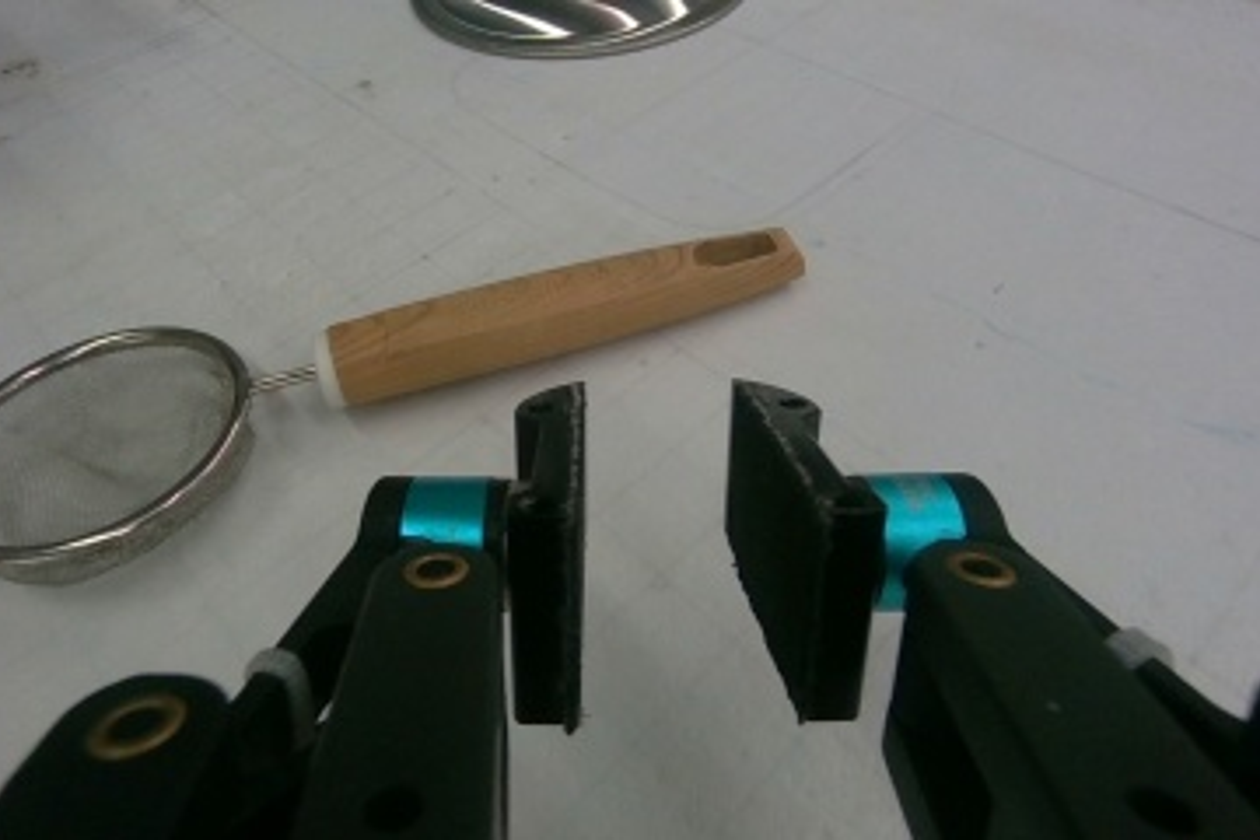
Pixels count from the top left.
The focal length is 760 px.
Width of the wooden handle please.
Answer: 19 millimeters
Give an estimate of the overall length of the wooden handle.
Answer: 116 millimeters
Let me know the depth of the strainer.
Answer: 186 millimeters
Find the real distance, not the image one, between the strainer near column 92, row 449 and the wooden handle near column 491, row 327.
Answer: 104 millimeters
